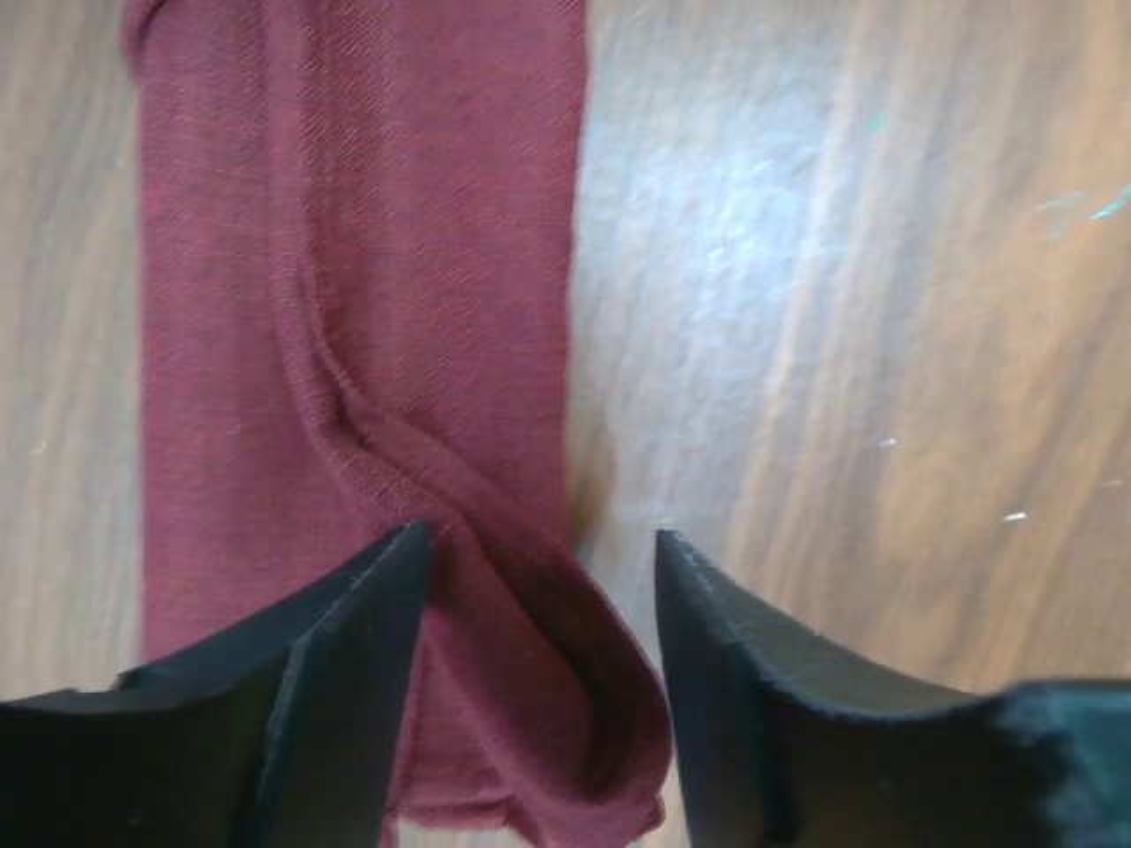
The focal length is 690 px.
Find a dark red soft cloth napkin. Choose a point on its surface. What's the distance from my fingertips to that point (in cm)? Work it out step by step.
Where the fingertips would meet: at (538, 543), depth ~ 14.8 cm
Dark red soft cloth napkin: at (359, 163), depth ~ 15.4 cm
Forward = object depth - fingertip depth = 15.4 - 14.8 = 0.6 cm
Right of the fingertips ~ -4.1 cm
Down from the fingertips ~ -8.4 cm
Straight-line distance = sqrt(forward**2 + right**2 + down**2) = sqrt(0.6**2 + (-4.1)**2 + (-8.4)**2) = 9.4 cm
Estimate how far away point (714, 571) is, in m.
0.12
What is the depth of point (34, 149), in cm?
15.4
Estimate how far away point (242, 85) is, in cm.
14.9
